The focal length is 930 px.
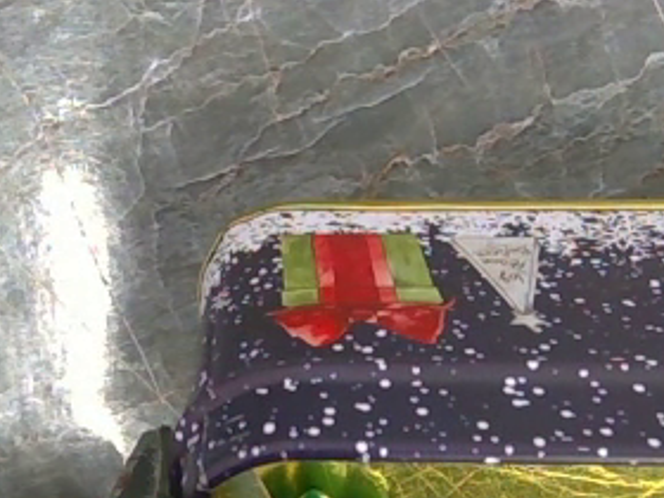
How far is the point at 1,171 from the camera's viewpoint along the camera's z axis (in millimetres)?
183

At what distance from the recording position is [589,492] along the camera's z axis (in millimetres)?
186

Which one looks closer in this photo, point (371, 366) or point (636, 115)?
point (371, 366)

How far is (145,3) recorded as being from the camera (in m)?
0.182

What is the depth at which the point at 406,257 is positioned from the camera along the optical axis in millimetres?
129

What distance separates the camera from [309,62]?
0.189 metres

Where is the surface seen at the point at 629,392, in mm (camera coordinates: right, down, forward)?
(31, 15, 101)

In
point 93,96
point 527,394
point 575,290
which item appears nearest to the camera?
point 527,394

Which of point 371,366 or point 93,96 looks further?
point 93,96

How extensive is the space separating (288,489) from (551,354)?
0.076 meters

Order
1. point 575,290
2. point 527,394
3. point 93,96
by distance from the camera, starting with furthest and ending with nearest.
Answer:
point 93,96 → point 575,290 → point 527,394

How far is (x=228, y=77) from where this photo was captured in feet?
0.613

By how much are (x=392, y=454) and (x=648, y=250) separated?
0.182 feet

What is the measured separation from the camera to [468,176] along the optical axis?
19.6 cm

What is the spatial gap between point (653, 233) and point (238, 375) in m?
0.065

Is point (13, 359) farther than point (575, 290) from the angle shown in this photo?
Yes

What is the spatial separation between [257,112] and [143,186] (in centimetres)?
2.7

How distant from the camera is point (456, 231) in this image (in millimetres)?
138

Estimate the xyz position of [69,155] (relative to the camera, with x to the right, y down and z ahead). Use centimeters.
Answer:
(-5.3, -1.9, 18.5)

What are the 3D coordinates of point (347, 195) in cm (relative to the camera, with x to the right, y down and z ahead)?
(0.3, -1.1, 19.3)

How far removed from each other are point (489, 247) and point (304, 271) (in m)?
0.026

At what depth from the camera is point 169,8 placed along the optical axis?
7.21 inches

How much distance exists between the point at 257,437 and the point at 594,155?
12.6cm
